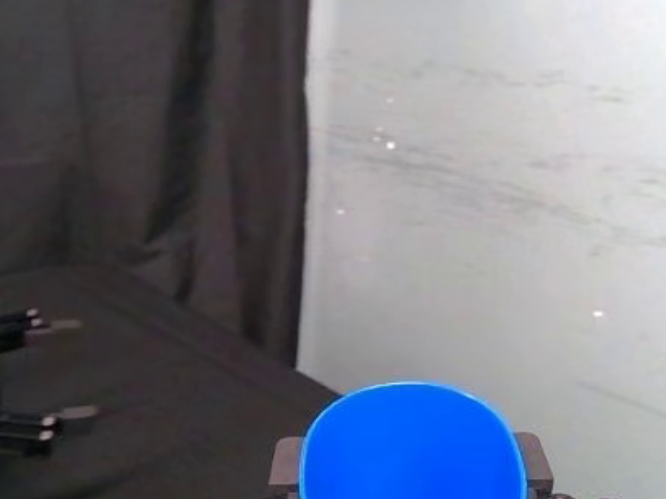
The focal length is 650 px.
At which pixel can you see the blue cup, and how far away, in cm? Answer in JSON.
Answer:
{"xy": [413, 493], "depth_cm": 18.8}

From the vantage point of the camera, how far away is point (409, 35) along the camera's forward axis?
81.7 centimetres

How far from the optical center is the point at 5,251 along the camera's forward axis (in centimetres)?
82.0

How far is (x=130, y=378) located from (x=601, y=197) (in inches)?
20.19

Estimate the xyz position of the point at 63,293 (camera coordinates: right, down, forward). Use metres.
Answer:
(-0.320, 0.053, 0.780)

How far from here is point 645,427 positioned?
68.3 cm

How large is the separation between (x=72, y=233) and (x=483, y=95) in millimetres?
551

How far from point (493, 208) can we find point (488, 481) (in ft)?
2.064

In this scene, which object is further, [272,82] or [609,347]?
[272,82]

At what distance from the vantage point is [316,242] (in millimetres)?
1000

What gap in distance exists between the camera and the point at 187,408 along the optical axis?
56.3 centimetres

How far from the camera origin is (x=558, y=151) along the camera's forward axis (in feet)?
2.312

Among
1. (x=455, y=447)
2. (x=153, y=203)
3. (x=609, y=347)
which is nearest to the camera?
(x=455, y=447)

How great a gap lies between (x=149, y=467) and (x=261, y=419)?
103 millimetres

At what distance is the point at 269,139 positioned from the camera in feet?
3.028

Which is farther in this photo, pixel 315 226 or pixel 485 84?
pixel 315 226

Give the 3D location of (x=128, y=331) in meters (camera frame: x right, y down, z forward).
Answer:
(-0.217, 0.087, 0.695)

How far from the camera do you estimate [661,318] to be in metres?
0.653
